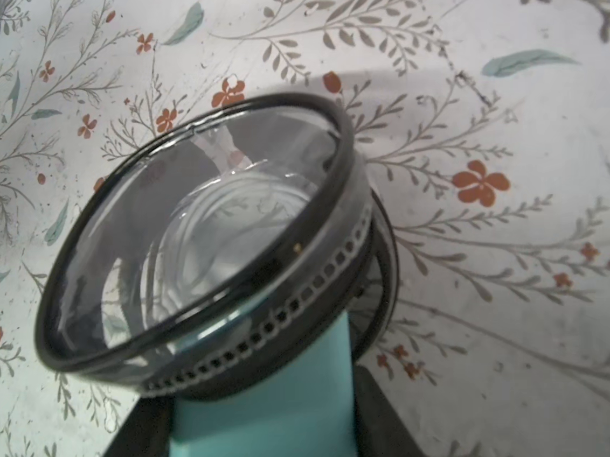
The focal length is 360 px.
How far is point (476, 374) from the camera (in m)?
0.10
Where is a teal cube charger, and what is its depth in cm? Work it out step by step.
Location: (260, 424)
Opposite edges: (173, 414), (354, 411)
Apparent span = √((354 − 173)² + (414 − 411)²) = 181 px
Physical span ≈ 3.7 cm
Distance from the camera = focal length × physical span / apparent span = 360 × 3.7 / 181 = 7.4 cm
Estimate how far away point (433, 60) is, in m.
0.13
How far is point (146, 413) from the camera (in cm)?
7.5
